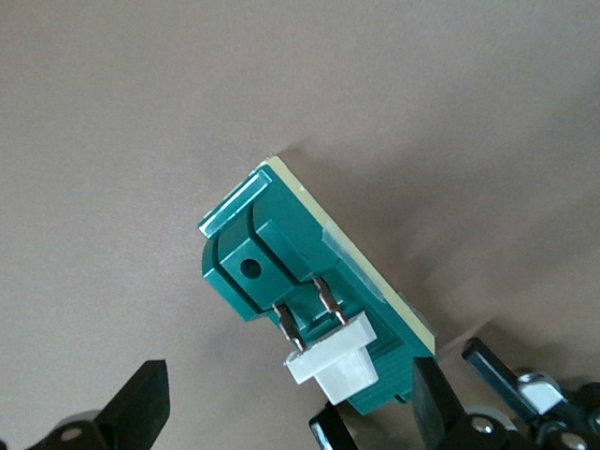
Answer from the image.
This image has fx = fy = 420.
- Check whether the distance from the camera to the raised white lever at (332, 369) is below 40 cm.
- Yes.
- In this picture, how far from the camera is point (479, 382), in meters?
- 0.205 m.
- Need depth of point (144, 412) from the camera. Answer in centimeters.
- 13.2 cm.
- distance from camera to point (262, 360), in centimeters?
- 23.5 cm.
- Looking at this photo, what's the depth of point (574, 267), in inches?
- 6.9 in.
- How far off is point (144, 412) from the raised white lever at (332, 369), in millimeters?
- 70 mm.
